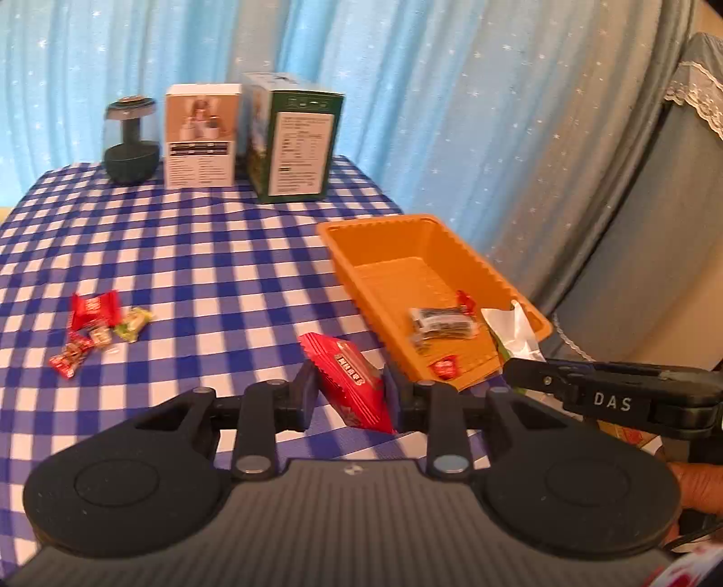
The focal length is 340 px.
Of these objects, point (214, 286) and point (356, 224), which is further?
point (356, 224)

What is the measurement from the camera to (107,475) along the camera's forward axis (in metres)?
0.046

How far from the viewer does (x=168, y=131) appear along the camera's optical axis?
47.4 cm

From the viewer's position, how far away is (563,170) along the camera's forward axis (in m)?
0.953

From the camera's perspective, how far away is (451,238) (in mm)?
487

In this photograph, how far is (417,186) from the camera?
3.153 ft

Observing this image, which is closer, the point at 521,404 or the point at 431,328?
the point at 521,404

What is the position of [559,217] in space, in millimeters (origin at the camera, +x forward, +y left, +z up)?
(1027, -740, 245)

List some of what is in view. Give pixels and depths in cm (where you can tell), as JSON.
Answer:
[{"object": "orange tray", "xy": [407, 225], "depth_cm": 49.6}, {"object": "grey covered chair", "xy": [655, 225]}, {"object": "red snack packet", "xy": [348, 379], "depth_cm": 13.3}, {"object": "dark jar", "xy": [131, 144], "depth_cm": 50.3}]

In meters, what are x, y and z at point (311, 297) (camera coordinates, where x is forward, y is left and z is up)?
(0.416, 0.051, -0.015)

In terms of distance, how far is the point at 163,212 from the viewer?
479mm

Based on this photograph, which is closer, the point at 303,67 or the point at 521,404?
the point at 521,404

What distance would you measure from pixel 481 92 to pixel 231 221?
724 mm

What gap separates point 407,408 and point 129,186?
0.652 meters

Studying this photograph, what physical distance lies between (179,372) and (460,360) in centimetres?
31.5

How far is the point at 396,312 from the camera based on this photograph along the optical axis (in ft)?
1.408

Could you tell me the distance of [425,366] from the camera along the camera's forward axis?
0.292 m

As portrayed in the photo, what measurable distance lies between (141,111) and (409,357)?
60.0 centimetres
